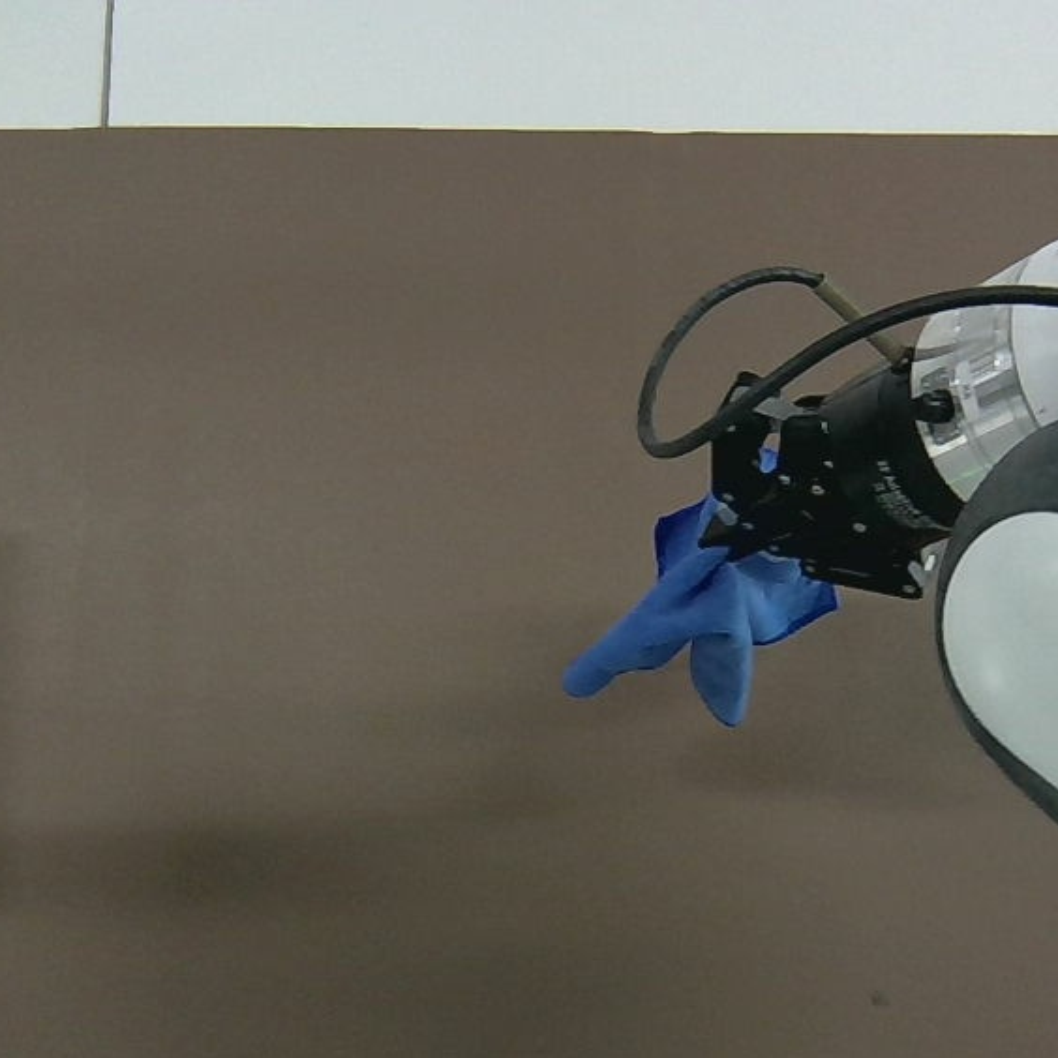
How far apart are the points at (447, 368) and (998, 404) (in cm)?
54.0
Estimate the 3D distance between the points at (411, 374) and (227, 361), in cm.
12.7
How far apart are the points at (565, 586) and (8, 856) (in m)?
0.405
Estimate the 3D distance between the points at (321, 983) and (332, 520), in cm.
30.9
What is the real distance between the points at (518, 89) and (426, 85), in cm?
6.5
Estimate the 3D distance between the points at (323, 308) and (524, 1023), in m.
0.503
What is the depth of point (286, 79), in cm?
91.1
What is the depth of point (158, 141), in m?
0.896
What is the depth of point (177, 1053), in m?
0.829
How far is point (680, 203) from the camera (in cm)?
89.0
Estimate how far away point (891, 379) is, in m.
0.473
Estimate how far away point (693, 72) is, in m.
0.910
